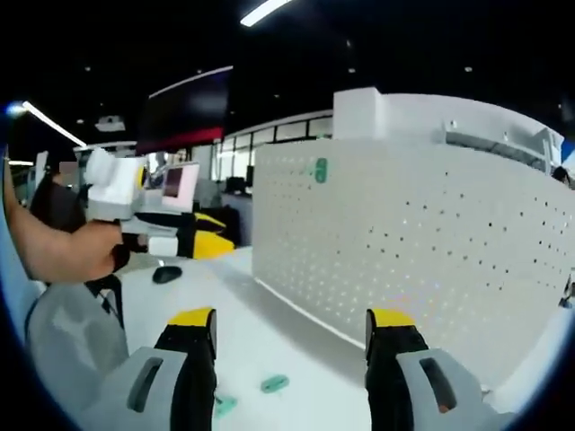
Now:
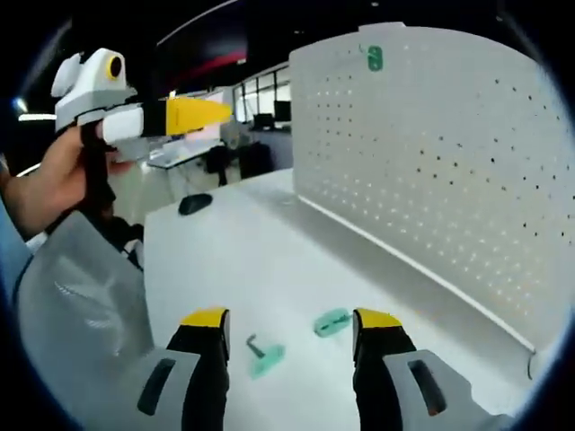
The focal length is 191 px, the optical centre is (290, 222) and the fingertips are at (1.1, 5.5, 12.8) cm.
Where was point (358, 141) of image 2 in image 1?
[305, 239]
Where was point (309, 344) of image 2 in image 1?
[257, 398]
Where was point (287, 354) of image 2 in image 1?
[239, 403]
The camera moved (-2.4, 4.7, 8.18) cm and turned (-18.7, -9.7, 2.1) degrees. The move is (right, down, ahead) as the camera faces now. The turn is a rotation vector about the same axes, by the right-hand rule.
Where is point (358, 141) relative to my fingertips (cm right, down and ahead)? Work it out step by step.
Match in image 1: (305, 239)
Lens distortion: too large to triangulate
Depth ≈ 27.7 cm
Right of the camera ≈ 11.1 cm
Down from the camera ≈ -13.2 cm
Offset = (right, down, depth) - fingertips = (11.1, -13.2, 27.7) - (1.1, 5.5, 12.8) = (10.0, -18.7, 14.9) cm
Would closing now pinch that exact spot? no
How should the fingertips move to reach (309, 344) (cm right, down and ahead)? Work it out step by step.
Match in image 1: (257, 398)
Lens distortion: too large to triangulate
Depth ≈ 17.9 cm
Right of the camera ≈ 2.1 cm
Down from the camera ≈ 13.5 cm
Offset = (right, down, depth) - fingertips = (2.1, 13.5, 17.9) - (1.1, 5.5, 12.8) = (1.0, 8.0, 5.1) cm
Would closing now pinch that exact spot? no
